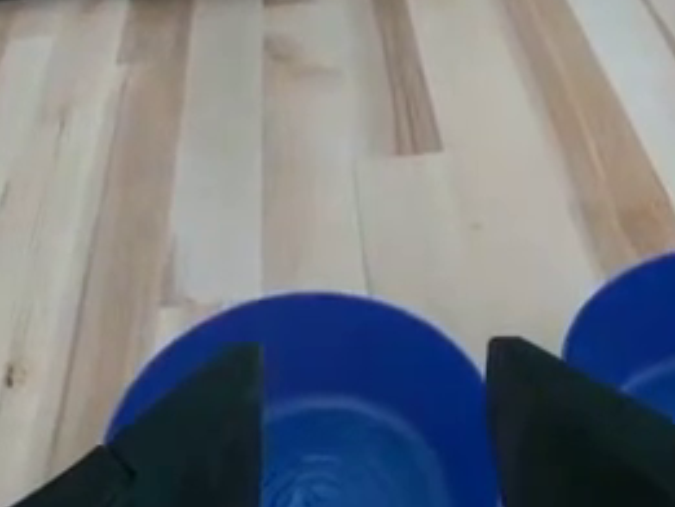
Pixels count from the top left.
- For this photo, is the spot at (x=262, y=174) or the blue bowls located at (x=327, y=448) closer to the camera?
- the blue bowls located at (x=327, y=448)
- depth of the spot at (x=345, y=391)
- about 305 mm
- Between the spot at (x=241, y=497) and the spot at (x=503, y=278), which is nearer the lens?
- the spot at (x=241, y=497)
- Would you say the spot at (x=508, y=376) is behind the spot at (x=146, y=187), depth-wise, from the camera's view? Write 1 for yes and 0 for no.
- 0
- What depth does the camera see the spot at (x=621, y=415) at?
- about 83 mm
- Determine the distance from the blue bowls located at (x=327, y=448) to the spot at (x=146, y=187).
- about 177 mm
